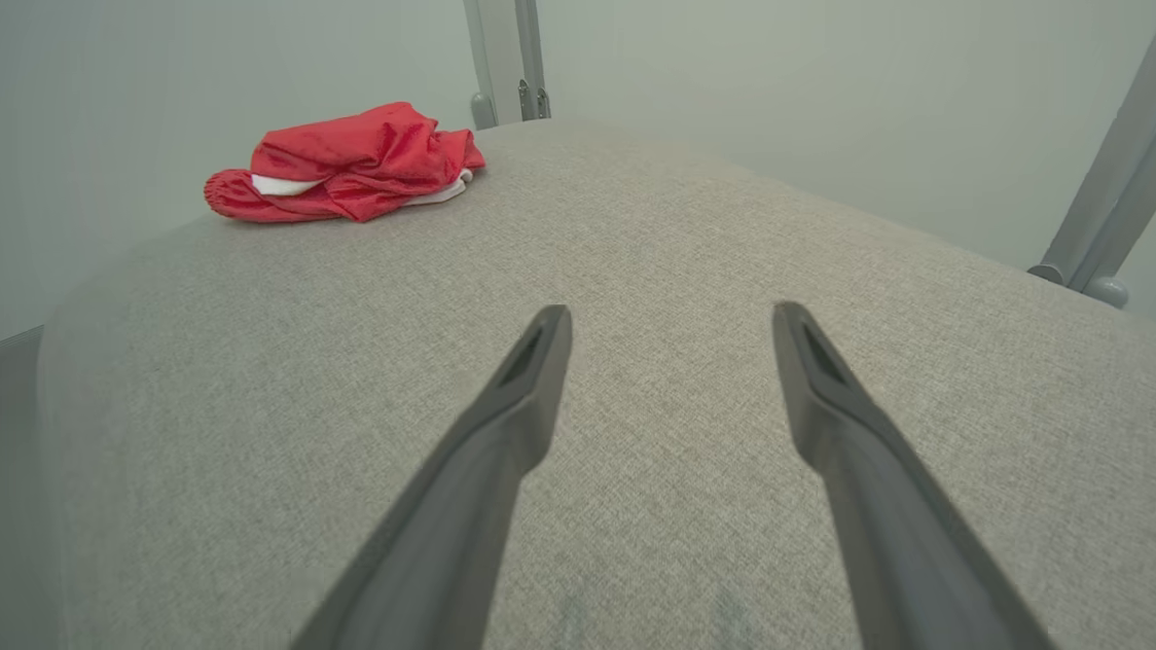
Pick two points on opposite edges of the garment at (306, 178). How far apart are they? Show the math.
Actual span ≈ 19.5 cm
Edge pixels: (207, 202), (473, 140)
Span in pixels = √((473 − 207)² + (202 − 140)²) = 273 px
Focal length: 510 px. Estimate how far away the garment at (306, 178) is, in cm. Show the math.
Distance from the camera = focal length × actual span ÷ span in pixels = 510 × 19.5 ÷ 273 = 36.4 cm
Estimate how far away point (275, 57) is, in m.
0.75
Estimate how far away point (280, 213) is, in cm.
36.1
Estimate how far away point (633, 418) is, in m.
0.22
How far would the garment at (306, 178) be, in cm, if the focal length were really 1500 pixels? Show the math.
Distance from the camera = focal length × actual span ÷ span in pixels = 1500 × 19.5 ÷ 273 = 107.1 cm
